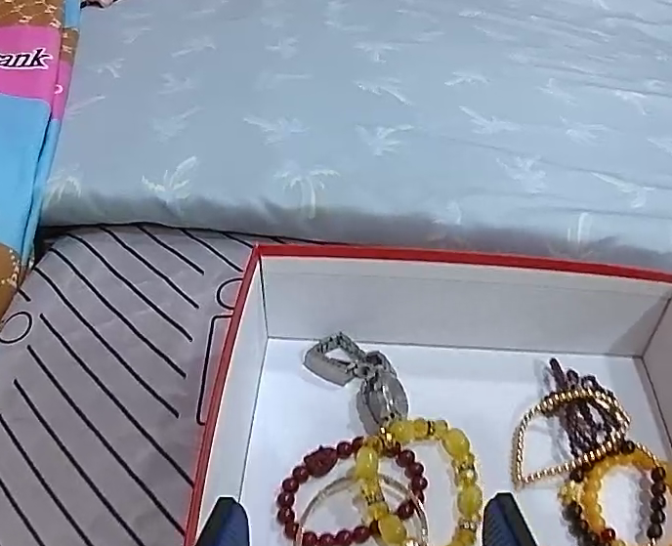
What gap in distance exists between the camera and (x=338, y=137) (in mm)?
430

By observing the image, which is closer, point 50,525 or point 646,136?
point 50,525

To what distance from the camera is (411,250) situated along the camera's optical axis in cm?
29.2

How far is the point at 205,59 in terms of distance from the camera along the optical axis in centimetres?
54.2

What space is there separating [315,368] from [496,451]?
0.335ft

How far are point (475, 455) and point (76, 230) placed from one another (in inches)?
12.45

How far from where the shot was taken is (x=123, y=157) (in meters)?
0.406

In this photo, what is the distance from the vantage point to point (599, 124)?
1.596 ft

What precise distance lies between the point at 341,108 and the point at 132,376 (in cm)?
26.9

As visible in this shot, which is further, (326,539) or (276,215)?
(276,215)

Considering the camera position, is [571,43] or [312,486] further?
[571,43]

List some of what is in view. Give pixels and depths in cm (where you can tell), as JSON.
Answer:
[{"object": "yellow bead bracelet", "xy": [426, 497]}, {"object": "dark red bead bracelet", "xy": [338, 508]}, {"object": "pale blue pillow", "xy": [509, 108], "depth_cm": 48.8}, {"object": "amber-and-brown bead bracelet", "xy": [630, 508]}, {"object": "silver watch", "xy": [361, 375], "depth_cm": 30.6}]

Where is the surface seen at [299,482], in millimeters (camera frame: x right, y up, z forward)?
(-17, -93, 257)

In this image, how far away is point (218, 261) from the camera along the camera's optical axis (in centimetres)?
37.3

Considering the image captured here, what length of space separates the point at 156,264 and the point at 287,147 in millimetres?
122

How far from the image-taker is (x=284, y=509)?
0.244 metres

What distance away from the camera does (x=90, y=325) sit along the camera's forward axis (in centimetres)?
33.3

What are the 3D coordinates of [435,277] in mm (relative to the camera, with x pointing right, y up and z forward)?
(49, -2, 297)
